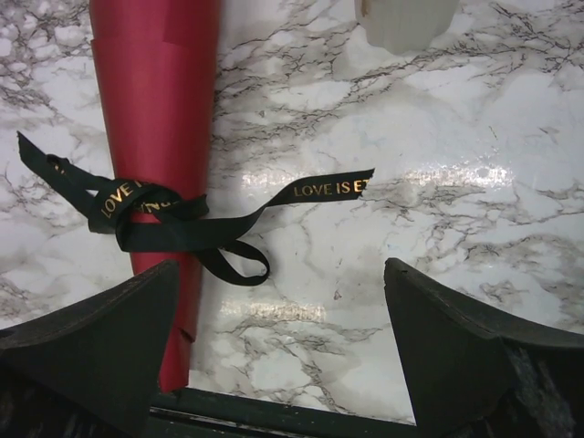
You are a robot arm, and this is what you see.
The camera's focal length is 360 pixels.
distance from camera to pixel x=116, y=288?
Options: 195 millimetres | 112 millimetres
112 millimetres
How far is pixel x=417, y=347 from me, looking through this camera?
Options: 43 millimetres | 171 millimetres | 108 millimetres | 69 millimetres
108 millimetres
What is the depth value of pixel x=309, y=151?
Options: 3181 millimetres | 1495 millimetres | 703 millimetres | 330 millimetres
330 millimetres
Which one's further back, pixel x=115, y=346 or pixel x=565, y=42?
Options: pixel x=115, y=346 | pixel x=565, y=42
pixel x=565, y=42
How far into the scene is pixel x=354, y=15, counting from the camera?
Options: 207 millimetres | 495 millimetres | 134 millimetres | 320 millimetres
320 millimetres
